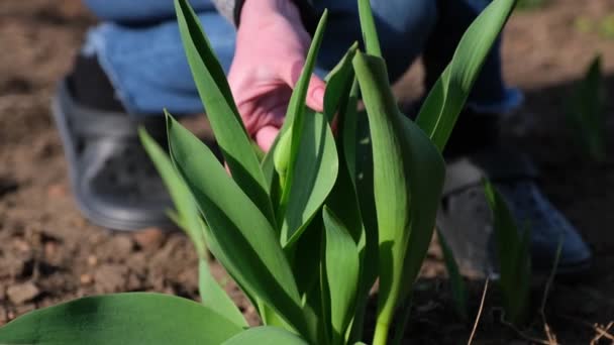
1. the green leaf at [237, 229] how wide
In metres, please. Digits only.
0.044
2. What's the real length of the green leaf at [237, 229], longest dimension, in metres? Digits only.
0.190
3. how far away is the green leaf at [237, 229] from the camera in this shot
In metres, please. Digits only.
0.975
